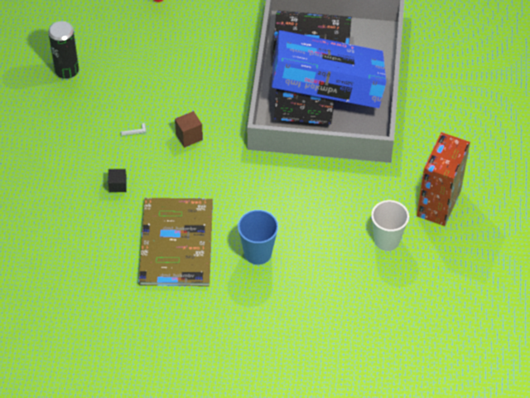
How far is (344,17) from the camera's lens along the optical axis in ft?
10.64

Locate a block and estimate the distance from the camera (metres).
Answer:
(117, 180), 3.057 metres

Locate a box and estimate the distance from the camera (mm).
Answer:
[329,69], 3067 mm

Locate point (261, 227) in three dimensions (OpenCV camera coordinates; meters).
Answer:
(-0.007, 0.056, 2.977)

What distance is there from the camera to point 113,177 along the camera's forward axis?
3.06 metres

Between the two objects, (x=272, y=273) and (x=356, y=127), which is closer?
(x=272, y=273)

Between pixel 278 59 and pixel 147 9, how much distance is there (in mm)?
451

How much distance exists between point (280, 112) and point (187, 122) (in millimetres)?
194

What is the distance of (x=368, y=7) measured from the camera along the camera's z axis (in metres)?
3.33

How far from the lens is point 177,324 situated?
2.90m

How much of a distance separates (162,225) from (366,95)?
0.49m

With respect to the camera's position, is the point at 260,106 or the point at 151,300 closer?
the point at 151,300

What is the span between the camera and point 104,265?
2.98 metres

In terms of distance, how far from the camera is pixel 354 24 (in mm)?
3349

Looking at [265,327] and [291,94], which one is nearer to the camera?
[265,327]

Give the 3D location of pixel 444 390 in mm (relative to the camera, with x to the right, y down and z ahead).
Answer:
(335, 357, 2825)

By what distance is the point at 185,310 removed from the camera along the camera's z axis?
2922 mm

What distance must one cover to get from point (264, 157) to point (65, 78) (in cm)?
47.5

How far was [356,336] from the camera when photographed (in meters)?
2.89
